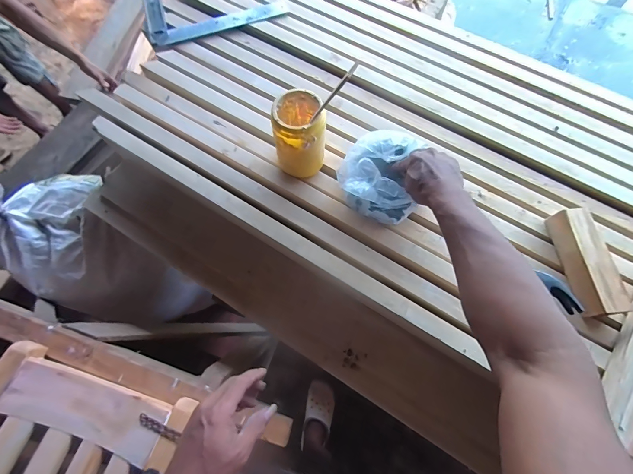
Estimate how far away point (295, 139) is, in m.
0.515
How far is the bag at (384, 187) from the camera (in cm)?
55.9
